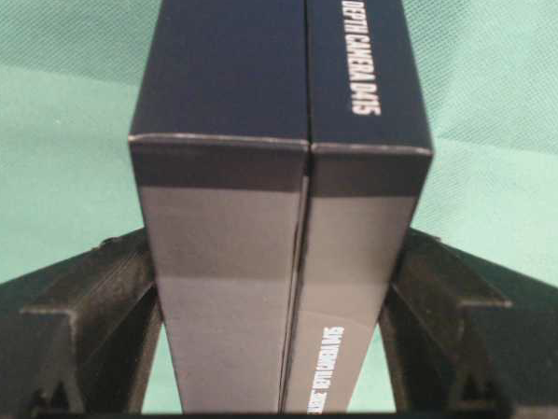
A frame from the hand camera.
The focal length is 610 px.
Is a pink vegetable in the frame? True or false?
False
Depth reading at the box at (277,254) (centimetres)?
11.1
Report the depth value at the point at (515,197). Use centimetres.
24.8
